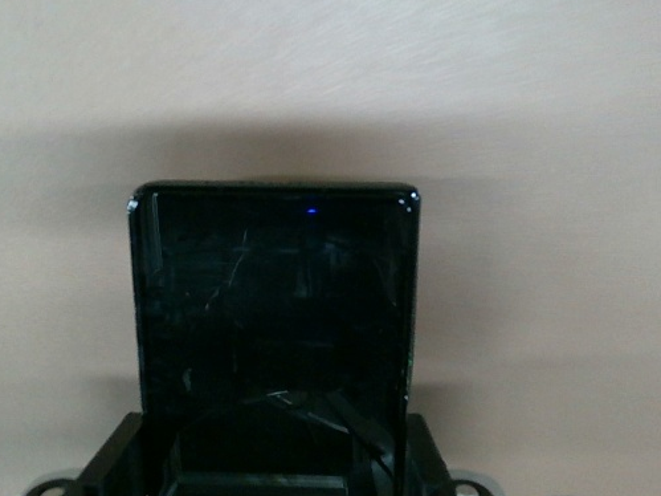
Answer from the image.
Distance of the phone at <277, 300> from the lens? 12.1 cm
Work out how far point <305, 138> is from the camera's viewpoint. 14.6 cm
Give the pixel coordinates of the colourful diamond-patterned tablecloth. colourful diamond-patterned tablecloth not visible
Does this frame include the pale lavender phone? no
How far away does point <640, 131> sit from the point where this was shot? 14.7 cm
